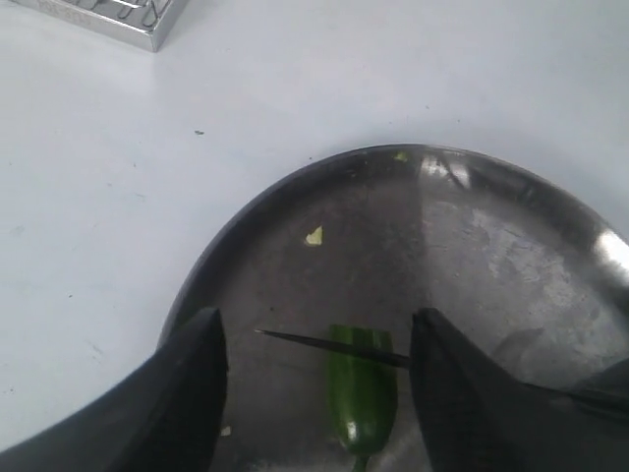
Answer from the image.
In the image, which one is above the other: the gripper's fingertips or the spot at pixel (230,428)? the gripper's fingertips
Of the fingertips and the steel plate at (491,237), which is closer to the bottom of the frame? the fingertips
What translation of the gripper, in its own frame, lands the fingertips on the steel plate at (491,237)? right: 9.5 centimetres / down: 3.2 centimetres / forward: 14.1 centimetres
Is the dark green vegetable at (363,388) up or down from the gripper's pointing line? down
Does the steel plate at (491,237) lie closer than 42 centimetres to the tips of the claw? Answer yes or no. yes
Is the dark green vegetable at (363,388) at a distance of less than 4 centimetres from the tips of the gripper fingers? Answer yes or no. no
